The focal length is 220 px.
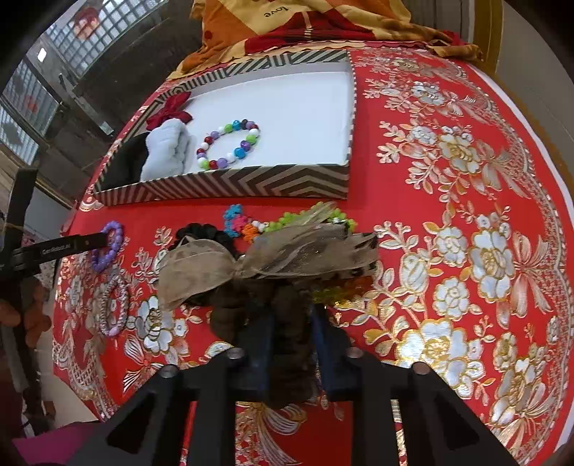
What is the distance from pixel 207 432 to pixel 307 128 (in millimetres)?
221

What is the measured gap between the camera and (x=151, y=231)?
188 mm

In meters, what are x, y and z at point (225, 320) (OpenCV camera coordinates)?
(-0.037, 0.039, 0.120)

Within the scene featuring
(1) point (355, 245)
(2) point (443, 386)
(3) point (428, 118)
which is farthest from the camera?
(3) point (428, 118)

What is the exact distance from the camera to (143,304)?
0.161 meters

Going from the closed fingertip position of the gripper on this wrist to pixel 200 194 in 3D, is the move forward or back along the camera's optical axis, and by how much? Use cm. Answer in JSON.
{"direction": "forward", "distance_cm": 4.5}

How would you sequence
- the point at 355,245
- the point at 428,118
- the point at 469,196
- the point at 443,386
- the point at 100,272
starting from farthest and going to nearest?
1. the point at 100,272
2. the point at 428,118
3. the point at 469,196
4. the point at 355,245
5. the point at 443,386

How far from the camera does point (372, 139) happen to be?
166 mm

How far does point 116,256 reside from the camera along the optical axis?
19.2 centimetres

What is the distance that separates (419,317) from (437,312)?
0.043 ft

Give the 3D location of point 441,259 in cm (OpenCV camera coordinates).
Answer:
(10.0, 0.4, 12.0)

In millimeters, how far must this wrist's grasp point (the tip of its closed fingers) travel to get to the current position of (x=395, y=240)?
82

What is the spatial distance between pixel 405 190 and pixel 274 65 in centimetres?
25.4

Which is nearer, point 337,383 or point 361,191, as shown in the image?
point 337,383

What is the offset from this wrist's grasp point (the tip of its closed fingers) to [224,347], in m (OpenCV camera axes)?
(-0.044, 0.026, 0.004)

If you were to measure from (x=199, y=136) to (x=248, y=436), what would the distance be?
0.970ft

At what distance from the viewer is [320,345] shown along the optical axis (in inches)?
3.36

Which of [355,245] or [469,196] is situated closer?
[355,245]

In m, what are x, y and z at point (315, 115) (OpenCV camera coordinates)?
(0.026, -0.137, 0.187)

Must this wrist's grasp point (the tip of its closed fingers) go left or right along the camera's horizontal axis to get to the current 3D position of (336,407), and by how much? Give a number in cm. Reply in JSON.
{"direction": "right", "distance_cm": 2.6}

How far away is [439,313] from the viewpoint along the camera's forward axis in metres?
0.110

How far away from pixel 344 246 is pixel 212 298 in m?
0.079

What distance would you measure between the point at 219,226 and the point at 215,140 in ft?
0.371

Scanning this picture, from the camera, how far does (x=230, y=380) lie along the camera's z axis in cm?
6.6

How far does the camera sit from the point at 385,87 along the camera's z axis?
19.4 centimetres

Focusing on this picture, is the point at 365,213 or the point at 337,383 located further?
the point at 365,213

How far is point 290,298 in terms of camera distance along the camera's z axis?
11.1 centimetres
